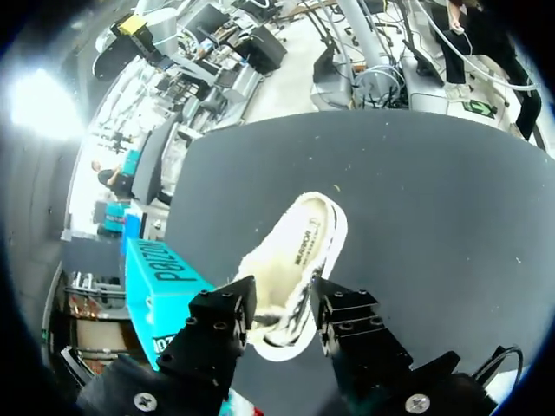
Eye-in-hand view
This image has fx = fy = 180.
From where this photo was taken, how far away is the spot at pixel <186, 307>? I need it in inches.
11.7 inches
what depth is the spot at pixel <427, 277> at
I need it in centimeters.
16.6 centimeters
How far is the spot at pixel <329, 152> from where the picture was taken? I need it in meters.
0.280 meters
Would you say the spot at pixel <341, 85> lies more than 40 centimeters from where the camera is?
Yes
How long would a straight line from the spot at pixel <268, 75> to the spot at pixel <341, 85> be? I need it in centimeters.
136.1 centimeters
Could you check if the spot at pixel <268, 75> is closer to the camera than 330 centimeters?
Yes
